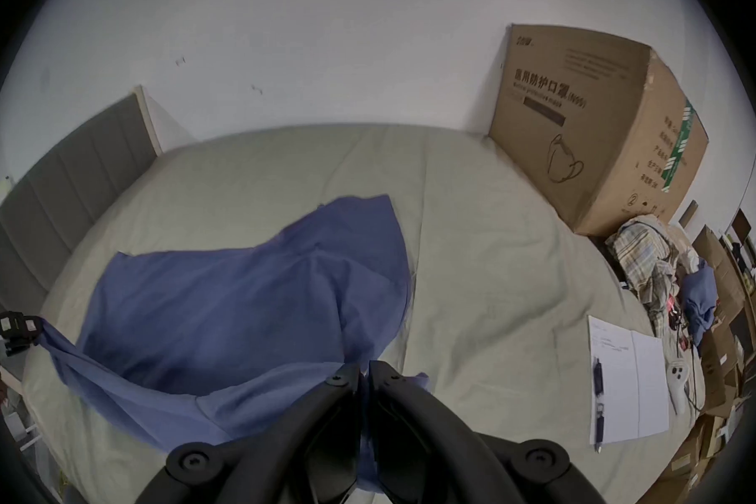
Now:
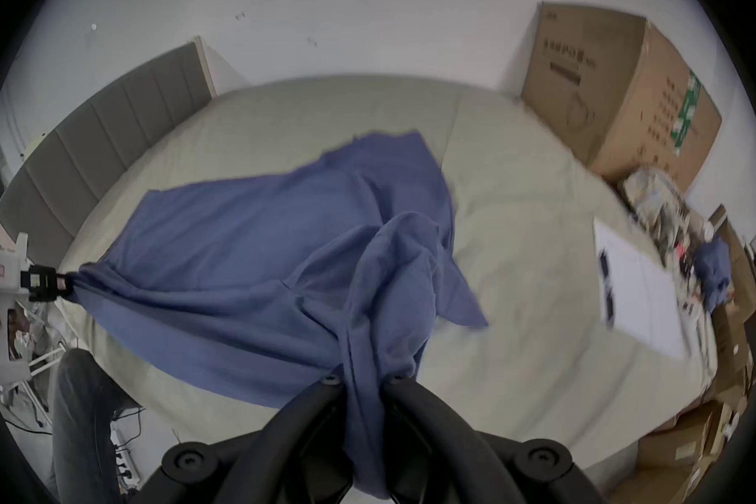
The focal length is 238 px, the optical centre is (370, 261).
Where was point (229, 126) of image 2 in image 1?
[163, 214]
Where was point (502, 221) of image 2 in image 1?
[489, 372]
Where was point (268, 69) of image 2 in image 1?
[212, 123]
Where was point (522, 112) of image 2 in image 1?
[495, 159]
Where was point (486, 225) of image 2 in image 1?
[469, 385]
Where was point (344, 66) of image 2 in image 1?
[293, 116]
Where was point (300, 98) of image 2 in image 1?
[241, 168]
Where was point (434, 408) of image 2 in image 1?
on the gripper
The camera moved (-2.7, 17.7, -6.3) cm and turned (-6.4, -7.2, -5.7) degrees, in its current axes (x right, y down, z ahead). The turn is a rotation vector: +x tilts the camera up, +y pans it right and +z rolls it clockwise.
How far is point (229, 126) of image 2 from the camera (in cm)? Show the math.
Same point in image 1: (163, 214)
Lens distortion: too large to triangulate
Depth by eye ~ 53.5 cm
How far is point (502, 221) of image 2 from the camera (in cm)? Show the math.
Same point in image 1: (489, 372)
Lens distortion: too large to triangulate
Depth by eye ~ 29.9 cm
